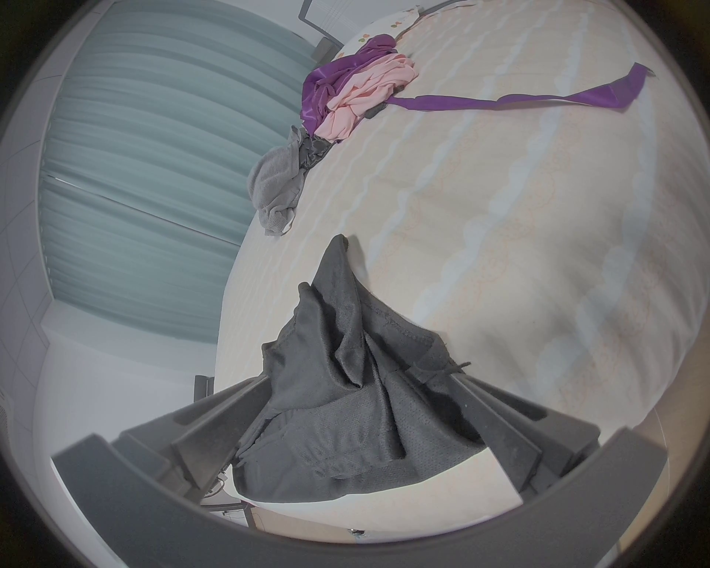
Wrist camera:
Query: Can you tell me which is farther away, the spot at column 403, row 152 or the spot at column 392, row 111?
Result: spot at column 392, row 111
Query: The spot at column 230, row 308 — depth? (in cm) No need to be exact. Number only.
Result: 82
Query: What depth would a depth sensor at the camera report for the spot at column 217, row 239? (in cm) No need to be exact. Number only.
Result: 143
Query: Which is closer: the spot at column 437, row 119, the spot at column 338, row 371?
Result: spot at column 338, row 371
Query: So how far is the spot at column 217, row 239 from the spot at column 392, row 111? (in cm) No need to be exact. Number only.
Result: 174
